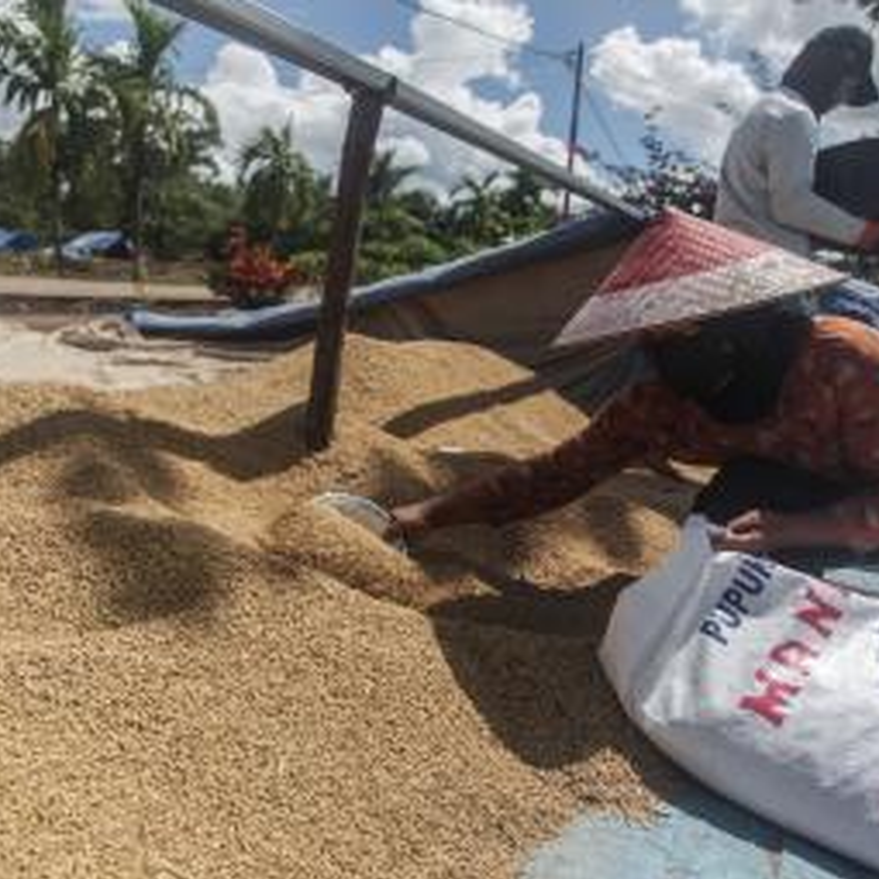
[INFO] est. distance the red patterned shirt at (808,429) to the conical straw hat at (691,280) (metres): 0.31
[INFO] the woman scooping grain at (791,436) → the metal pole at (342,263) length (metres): 0.95
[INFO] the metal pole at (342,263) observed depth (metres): 2.43
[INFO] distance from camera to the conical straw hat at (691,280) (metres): 1.77
